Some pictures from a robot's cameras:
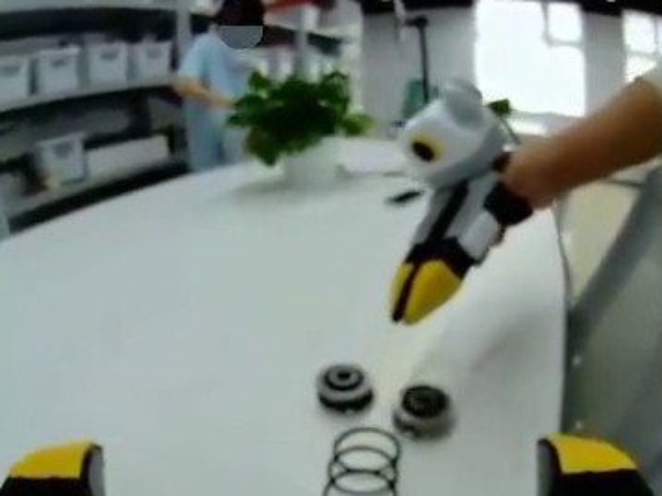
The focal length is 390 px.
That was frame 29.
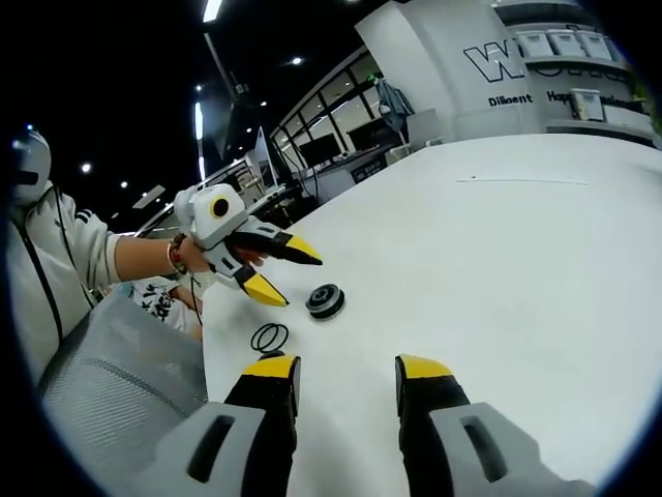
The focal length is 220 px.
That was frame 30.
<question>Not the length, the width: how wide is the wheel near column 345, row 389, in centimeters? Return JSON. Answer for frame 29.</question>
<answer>{"estimate_cm": 4.0}</answer>
